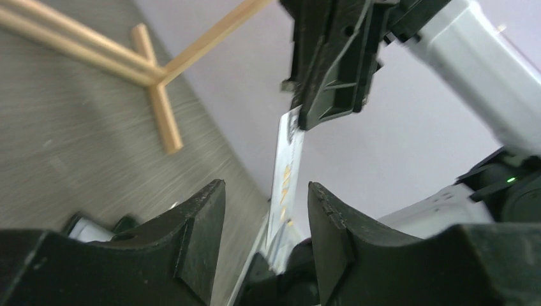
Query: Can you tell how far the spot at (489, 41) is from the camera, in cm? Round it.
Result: About 26 cm
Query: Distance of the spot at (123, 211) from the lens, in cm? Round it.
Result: About 32 cm
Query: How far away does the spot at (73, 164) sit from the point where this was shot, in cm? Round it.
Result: About 29 cm
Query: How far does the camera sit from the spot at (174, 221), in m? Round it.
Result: About 0.09 m
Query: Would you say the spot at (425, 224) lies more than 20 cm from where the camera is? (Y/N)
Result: Y
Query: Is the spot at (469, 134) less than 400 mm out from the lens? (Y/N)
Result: N
